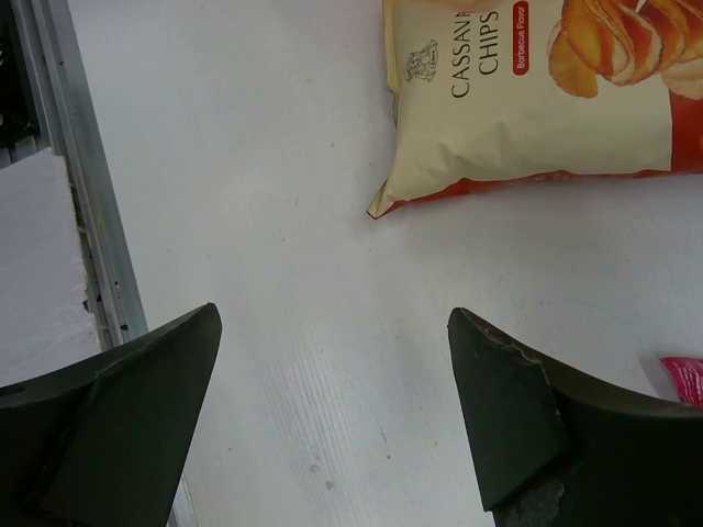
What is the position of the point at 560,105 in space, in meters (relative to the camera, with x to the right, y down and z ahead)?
(0.118, -0.092, 0.240)

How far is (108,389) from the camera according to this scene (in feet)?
0.266

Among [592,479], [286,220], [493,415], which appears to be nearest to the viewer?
[592,479]

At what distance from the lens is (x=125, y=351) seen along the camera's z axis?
0.100m

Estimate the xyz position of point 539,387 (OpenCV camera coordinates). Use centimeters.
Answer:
(3.7, 2.3, 8.4)

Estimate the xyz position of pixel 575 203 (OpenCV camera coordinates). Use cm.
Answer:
(16.7, -5.0, 32.0)

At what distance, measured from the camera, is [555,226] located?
0.319 m

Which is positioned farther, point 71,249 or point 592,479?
point 71,249

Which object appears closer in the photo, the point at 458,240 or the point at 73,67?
the point at 458,240

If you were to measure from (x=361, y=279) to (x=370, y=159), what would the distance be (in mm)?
100

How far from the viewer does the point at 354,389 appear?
1.052ft

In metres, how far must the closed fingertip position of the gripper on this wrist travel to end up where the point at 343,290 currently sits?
0.187

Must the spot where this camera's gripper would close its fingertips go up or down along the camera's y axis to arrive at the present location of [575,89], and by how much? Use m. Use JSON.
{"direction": "up", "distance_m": 0.117}

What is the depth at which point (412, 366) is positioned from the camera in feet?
1.040

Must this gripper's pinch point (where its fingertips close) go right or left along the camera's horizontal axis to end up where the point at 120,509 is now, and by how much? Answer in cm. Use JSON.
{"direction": "left", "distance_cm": 4.1}

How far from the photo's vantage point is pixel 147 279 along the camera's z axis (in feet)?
1.204

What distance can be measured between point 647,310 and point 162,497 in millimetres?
320

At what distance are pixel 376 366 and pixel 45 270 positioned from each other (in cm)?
30.8

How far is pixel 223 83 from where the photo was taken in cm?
39.3

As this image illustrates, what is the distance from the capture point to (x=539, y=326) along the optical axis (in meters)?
0.308

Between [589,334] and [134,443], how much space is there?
30.0cm

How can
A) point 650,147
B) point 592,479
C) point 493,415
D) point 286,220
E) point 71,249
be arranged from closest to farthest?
point 592,479 < point 493,415 < point 650,147 < point 286,220 < point 71,249

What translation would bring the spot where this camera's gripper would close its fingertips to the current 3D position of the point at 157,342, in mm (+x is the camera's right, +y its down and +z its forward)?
(-42, 1, -44)

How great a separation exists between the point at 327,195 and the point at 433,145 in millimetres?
111

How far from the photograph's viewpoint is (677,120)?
0.224 m

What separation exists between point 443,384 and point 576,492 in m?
0.246

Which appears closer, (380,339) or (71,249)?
(380,339)
